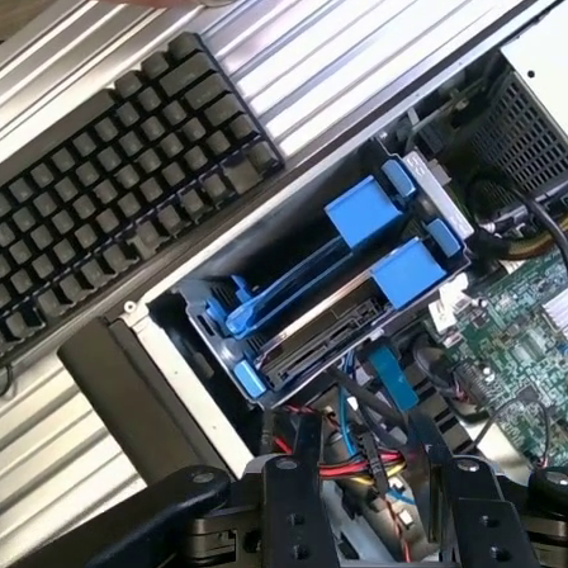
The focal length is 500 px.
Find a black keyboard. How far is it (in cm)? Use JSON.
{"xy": [159, 151], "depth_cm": 35.7}
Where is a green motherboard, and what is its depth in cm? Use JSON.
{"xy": [506, 336], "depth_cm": 34.8}
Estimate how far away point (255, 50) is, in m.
0.388
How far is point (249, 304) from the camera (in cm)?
23.5
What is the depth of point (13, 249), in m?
0.359
